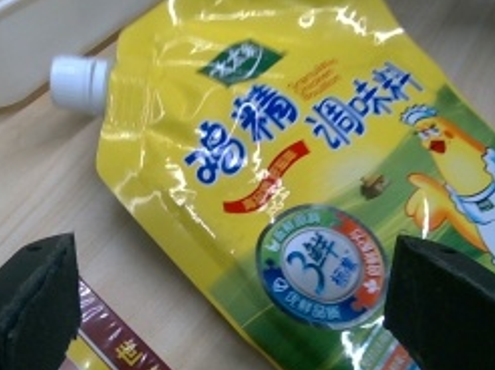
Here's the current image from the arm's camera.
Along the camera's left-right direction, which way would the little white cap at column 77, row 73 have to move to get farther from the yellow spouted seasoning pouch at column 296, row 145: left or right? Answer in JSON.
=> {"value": "left"}
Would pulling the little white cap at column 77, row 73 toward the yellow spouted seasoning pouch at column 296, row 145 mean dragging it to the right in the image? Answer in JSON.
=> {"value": "yes"}
